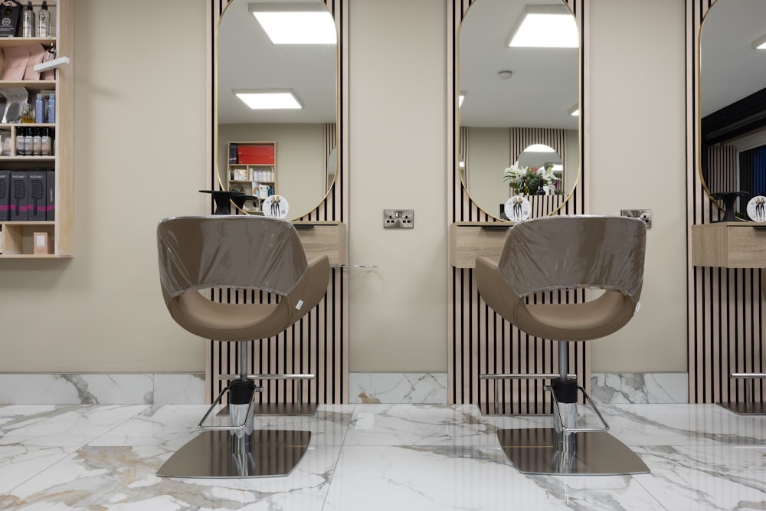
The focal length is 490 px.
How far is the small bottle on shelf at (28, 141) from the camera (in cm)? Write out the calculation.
Endpoints: (29, 127), (28, 155)
True size ≈ 15.5 cm
Size in the image = √((29 - 28)² + (155 - 127)²) = 28 px
Depth = focal length · true size / size in the image = 490 · 15.5 / 28 = 271.2 cm
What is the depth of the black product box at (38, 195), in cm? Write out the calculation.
Endpoints: (37, 170), (36, 220)
True size ≈ 27.6 cm
Size in the image = √((37 - 36)² + (220 - 170)²) = 50 px
Depth = focal length · true size / size in the image = 490 · 27.6 / 50 = 270.5 cm
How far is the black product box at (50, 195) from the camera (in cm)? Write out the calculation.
Endpoints: (50, 170), (50, 221)
True size ≈ 28.2 cm
Size in the image = 221 - 170 = 51 px
Depth = focal length · true size / size in the image = 490 · 28.2 / 51 = 270.9 cm
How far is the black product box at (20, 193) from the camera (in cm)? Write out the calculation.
Endpoints: (19, 171), (19, 221)
True size ≈ 27.4 cm
Size in the image = 221 - 171 = 50 px
Depth = focal length · true size / size in the image = 490 · 27.4 / 50 = 268.5 cm
